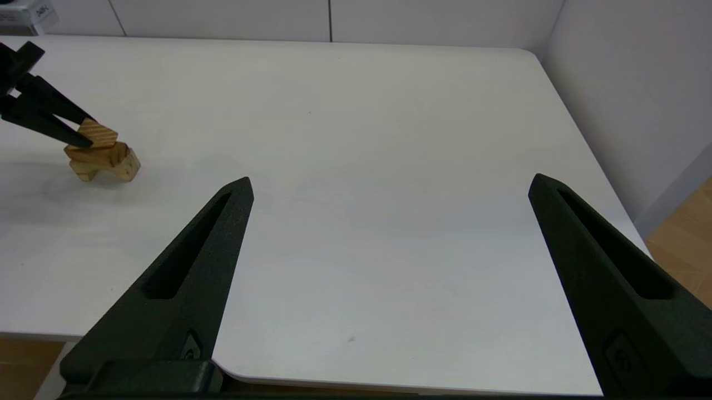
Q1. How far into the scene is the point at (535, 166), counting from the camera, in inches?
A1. 17.5in.

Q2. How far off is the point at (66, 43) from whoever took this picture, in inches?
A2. 26.9in.

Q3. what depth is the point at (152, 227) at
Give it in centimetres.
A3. 37.4cm.

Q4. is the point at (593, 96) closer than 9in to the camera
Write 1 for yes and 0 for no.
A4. 0

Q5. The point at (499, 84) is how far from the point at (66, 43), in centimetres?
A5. 80.4cm.

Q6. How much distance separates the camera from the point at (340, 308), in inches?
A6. 12.3in.

